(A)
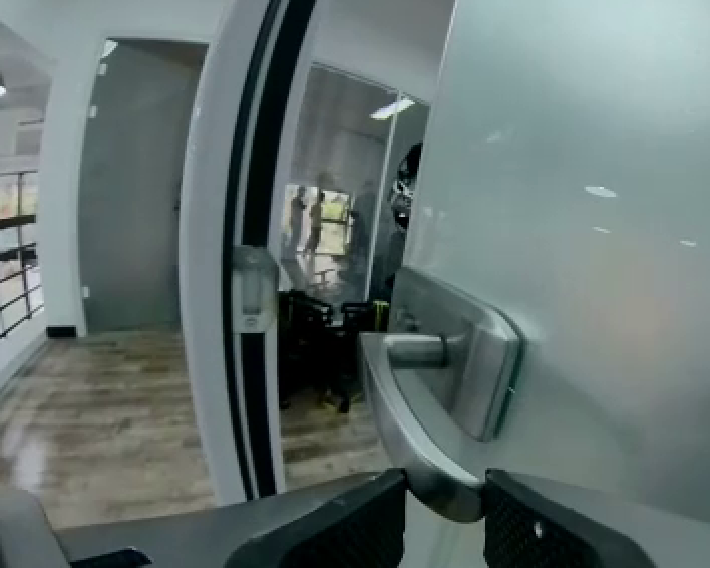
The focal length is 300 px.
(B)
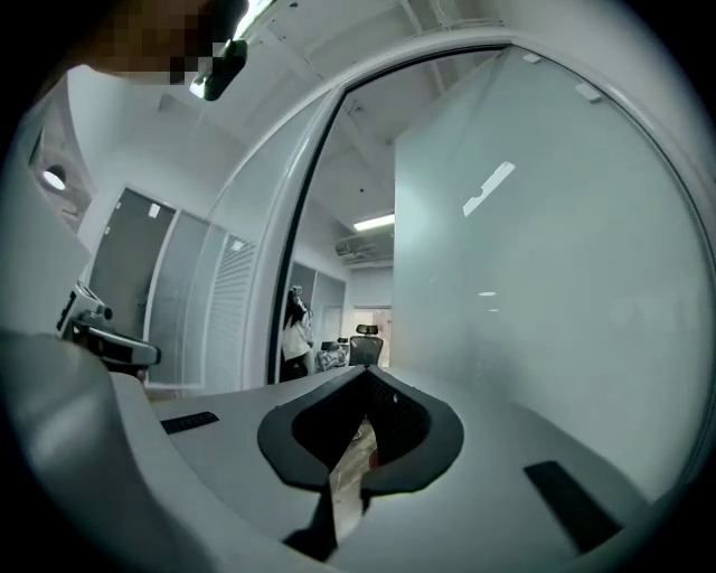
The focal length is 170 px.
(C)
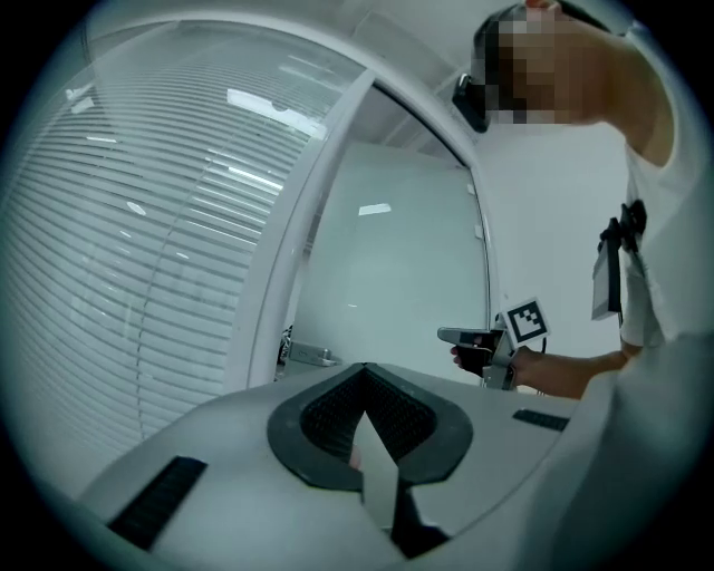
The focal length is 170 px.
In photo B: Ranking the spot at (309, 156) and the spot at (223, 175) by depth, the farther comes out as the spot at (223, 175).
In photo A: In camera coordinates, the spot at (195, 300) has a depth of 23.7 cm.
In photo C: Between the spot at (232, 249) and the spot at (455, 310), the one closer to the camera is the spot at (232, 249).
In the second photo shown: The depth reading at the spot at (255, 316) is 31.9 cm.
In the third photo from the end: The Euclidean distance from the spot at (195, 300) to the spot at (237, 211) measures 7.5 cm.
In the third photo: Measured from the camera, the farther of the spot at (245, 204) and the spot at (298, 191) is the spot at (298, 191).
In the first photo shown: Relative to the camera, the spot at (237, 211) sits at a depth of 24.0 cm.
